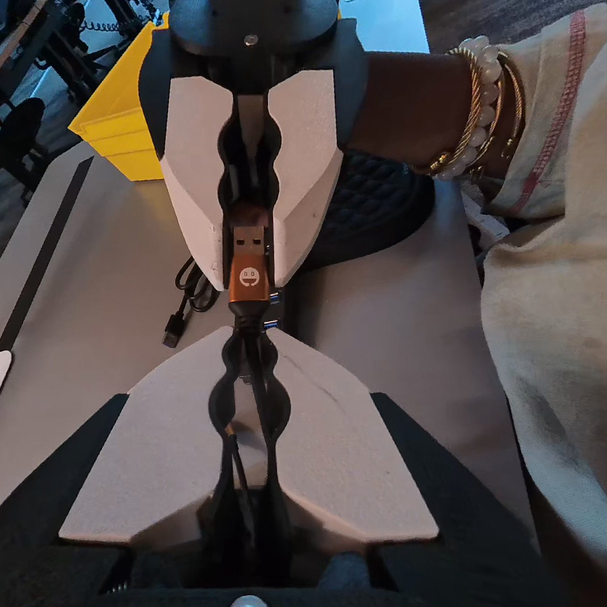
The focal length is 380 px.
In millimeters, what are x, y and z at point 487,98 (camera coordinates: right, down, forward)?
(102, -114, 255)

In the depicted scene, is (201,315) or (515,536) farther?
(201,315)

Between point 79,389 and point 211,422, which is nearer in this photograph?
point 211,422

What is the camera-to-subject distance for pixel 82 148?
2.565 ft

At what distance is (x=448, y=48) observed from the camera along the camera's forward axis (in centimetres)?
165.9

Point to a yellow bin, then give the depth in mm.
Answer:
(119, 119), 449 mm

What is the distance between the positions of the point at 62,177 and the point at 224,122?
0.76 meters

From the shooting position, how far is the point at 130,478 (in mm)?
65

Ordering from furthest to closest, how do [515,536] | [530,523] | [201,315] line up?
[201,315] → [530,523] → [515,536]

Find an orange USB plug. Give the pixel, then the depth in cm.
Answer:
(248, 280), 13.4 cm

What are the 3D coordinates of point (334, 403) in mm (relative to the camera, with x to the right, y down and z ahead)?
(7, 25, 91)

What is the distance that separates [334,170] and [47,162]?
3.29m

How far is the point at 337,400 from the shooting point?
0.301 ft

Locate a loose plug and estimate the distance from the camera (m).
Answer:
(175, 329), 0.346 m

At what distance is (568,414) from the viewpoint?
0.564 ft

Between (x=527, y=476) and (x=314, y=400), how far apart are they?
0.17m

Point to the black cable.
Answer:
(258, 392)

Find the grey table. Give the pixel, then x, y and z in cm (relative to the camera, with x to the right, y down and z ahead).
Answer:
(104, 299), at (-24.6, -0.3, 44.3)

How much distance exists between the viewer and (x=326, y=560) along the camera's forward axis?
65 mm

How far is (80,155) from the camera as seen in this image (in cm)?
76.5

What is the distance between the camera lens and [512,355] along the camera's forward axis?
0.668 feet

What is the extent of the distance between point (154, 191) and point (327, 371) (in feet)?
1.70
